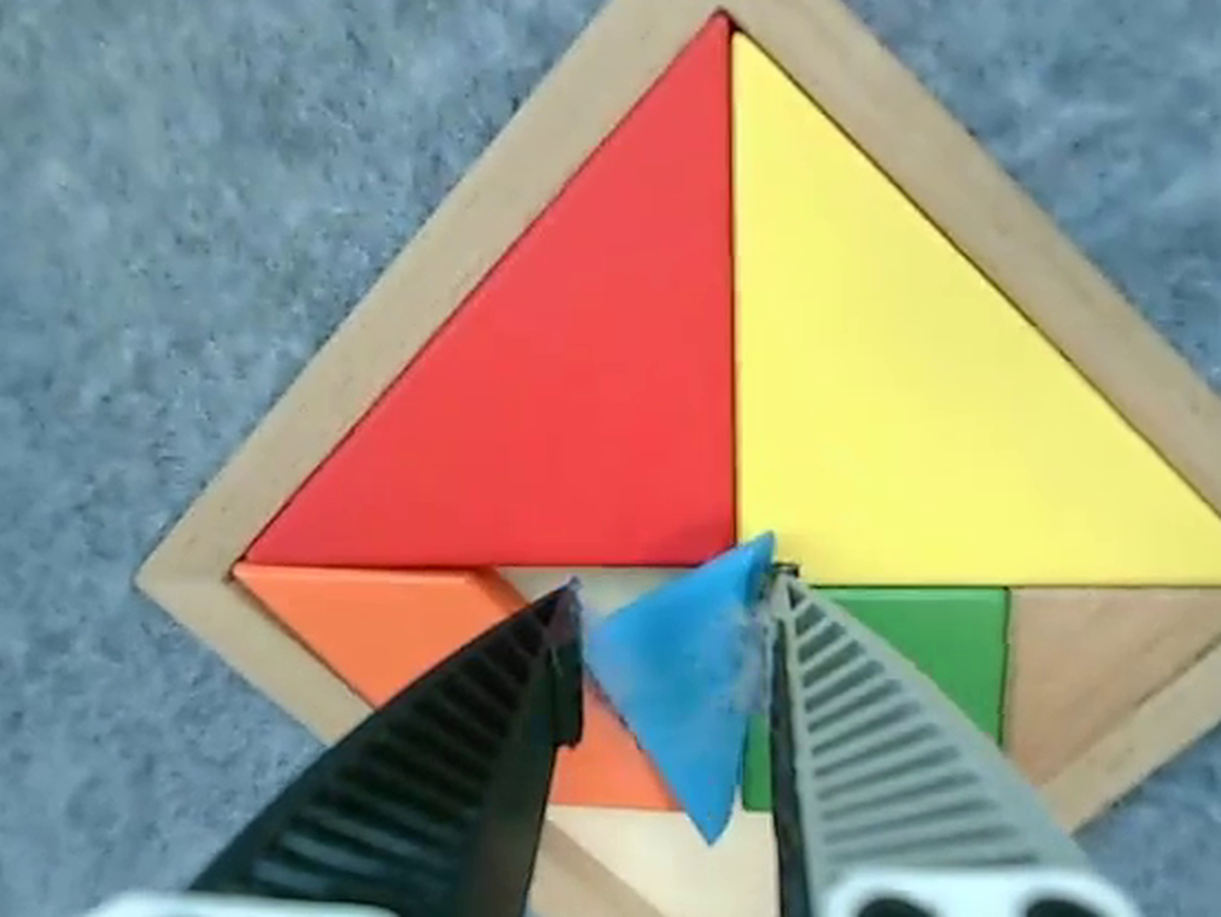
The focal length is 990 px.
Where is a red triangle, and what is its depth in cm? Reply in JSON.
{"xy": [556, 433], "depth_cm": 12.7}
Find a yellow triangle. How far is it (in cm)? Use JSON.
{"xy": [928, 446], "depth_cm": 12.2}
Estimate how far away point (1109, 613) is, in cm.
12.6
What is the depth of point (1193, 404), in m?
0.12
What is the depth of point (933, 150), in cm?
11.4
